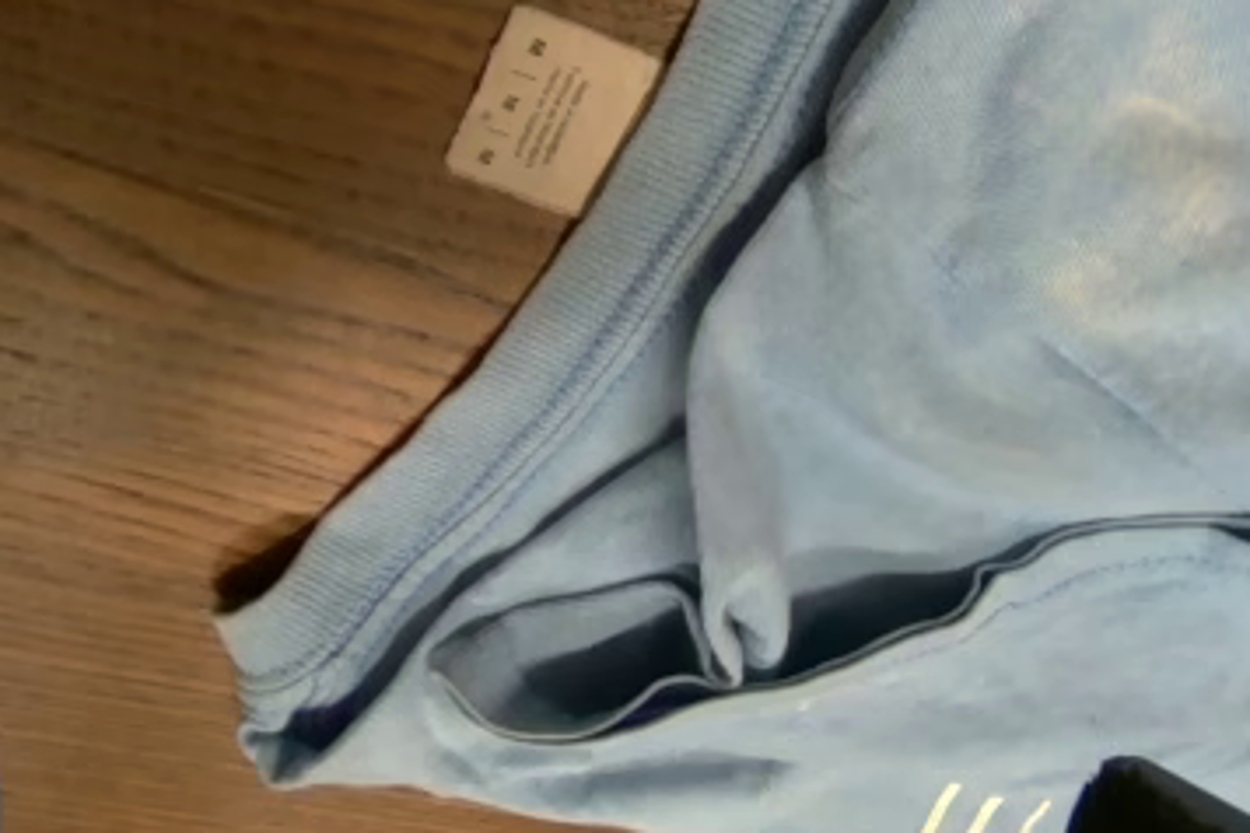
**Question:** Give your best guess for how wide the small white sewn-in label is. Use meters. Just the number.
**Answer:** 0.022

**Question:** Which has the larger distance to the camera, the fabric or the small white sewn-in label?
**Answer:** fabric

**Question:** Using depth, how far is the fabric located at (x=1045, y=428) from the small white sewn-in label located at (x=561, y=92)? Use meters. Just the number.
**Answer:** 0.102

